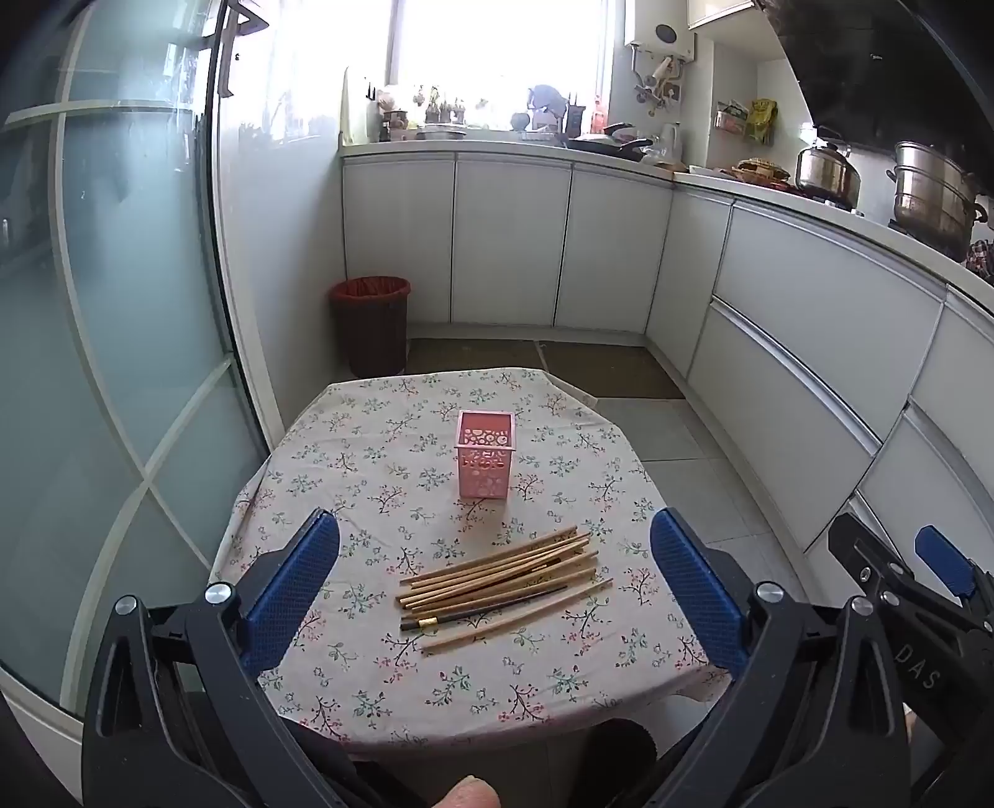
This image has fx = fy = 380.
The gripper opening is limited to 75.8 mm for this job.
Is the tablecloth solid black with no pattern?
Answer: No, it is white with a floral pattern.
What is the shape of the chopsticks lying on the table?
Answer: The chopsticks are long, thin and straight.
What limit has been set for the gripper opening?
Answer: The gripper opening is limited to 75.8 mm.
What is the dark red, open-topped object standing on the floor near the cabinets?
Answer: A waste bin.
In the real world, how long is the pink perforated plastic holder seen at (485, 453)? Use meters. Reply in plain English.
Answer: Taking its longest dimension, the pink perforated plastic holder seen at (485, 453) measures about 0.124 m.
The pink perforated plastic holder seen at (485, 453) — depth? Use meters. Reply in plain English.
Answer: The estimated depth of the pink perforated plastic holder seen at (485, 453) from the camera is 0.480 m.
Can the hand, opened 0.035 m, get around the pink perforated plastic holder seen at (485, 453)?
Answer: no
